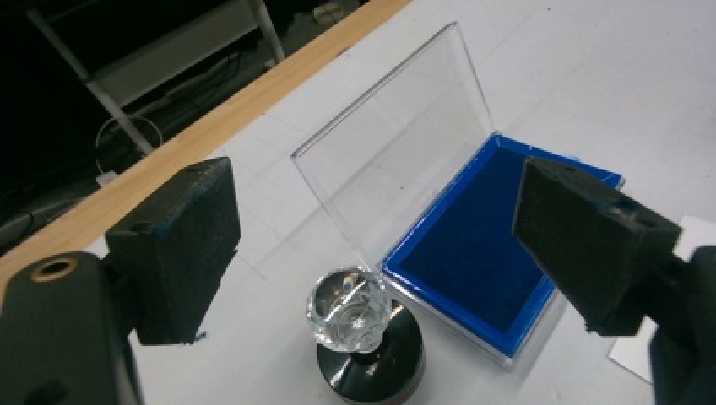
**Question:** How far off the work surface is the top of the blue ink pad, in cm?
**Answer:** ~1.6 cm

